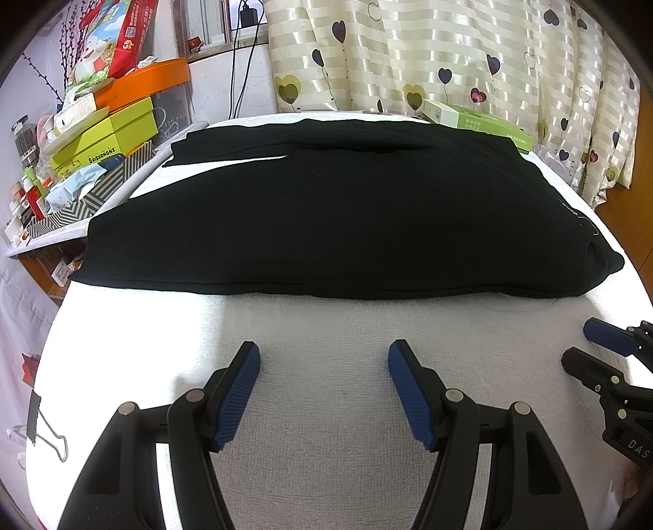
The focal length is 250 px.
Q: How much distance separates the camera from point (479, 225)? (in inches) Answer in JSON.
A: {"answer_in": 6.7}
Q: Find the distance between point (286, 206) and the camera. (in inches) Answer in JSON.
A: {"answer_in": 7.4}
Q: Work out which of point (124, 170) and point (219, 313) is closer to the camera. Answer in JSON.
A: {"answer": "point (219, 313)"}
